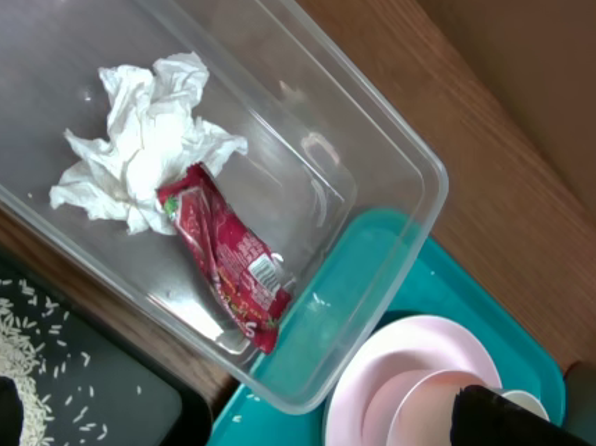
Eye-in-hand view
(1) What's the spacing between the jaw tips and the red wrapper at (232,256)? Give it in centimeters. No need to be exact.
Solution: around 22 cm
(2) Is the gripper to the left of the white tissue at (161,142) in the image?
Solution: nope
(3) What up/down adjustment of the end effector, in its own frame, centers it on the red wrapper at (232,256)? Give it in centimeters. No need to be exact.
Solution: 7 cm down
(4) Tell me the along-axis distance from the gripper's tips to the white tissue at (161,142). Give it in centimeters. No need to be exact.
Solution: around 20 cm
